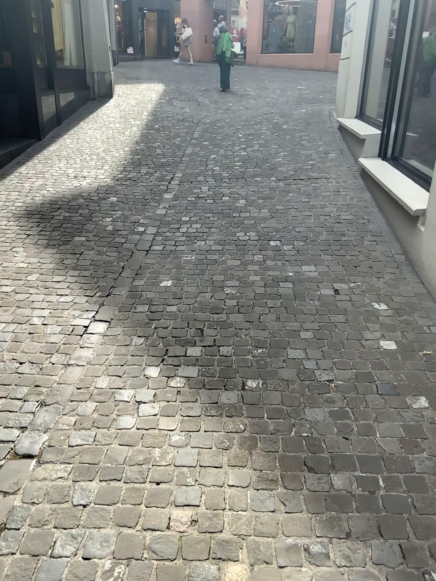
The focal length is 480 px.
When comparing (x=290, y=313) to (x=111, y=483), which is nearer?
(x=111, y=483)

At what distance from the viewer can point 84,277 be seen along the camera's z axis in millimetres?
3656

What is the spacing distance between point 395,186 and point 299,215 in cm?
91

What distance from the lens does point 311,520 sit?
1720mm

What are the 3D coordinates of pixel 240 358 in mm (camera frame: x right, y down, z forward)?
(132, 415, 2695)

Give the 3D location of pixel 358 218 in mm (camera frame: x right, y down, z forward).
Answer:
(1369, -640, 4668)

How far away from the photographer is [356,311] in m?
3.15

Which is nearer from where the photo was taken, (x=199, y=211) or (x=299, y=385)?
(x=299, y=385)

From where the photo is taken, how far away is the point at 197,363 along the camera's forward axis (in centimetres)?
266

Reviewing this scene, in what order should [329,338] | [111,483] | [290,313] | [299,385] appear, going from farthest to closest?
[290,313]
[329,338]
[299,385]
[111,483]

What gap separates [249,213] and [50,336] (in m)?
2.56

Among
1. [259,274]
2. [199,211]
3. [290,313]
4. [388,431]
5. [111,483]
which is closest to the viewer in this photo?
[111,483]

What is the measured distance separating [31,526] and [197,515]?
23.1 inches

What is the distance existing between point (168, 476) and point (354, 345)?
4.53 feet

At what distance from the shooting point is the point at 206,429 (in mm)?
2154

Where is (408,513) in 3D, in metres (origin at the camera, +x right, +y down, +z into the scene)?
(0.69, 0.82, 1.73)

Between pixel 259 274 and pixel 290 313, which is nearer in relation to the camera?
pixel 290 313

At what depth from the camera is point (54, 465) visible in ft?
6.46

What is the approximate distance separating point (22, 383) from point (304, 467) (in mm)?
1466

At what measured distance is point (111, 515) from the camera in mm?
1754

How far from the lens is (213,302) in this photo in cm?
330

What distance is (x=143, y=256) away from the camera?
4004mm

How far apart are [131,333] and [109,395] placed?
1.97 feet
